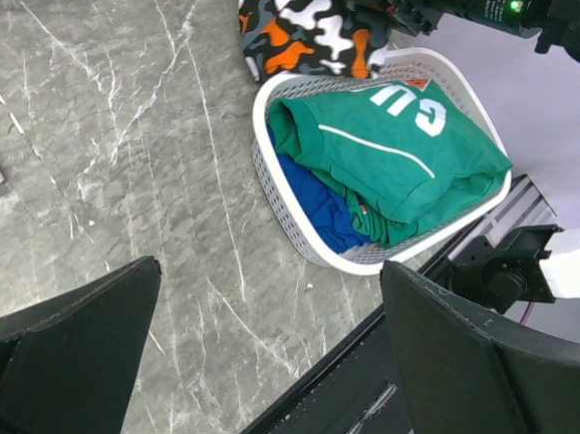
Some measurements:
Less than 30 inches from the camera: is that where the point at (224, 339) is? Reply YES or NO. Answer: YES
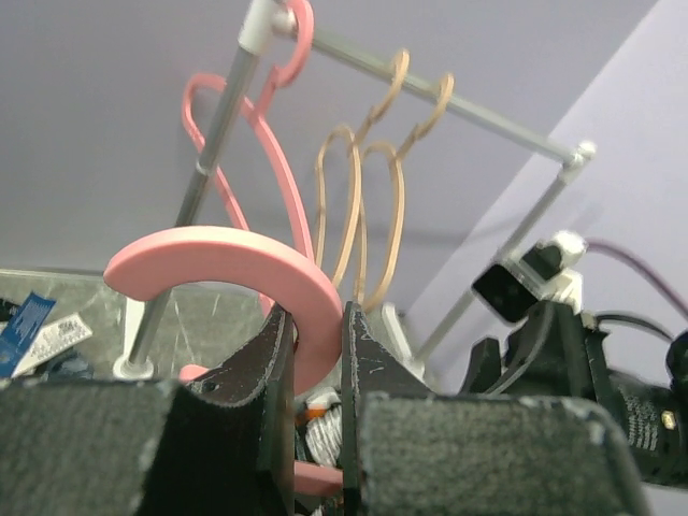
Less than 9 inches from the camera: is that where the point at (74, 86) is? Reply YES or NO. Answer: NO
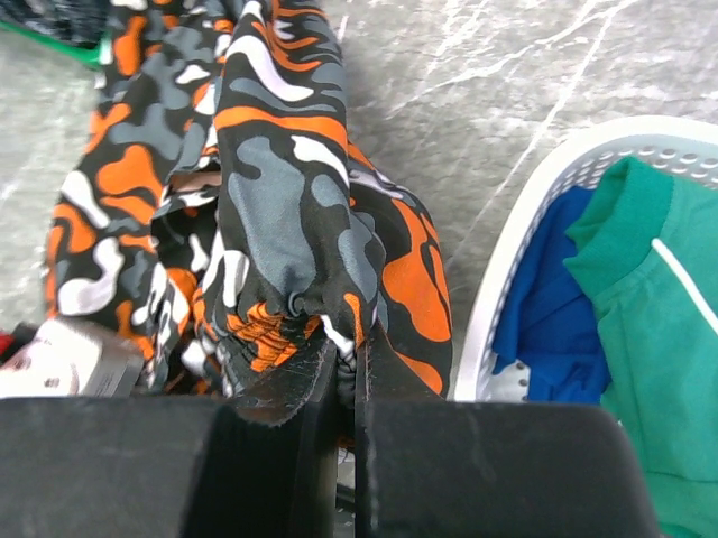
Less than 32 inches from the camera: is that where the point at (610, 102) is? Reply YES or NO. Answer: YES
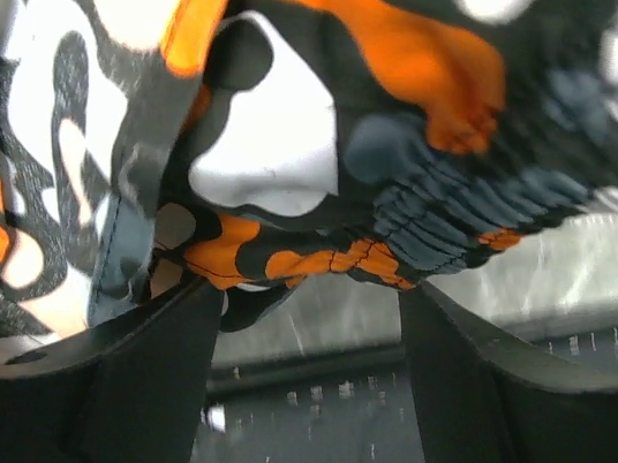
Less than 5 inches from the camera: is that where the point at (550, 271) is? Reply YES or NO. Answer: NO
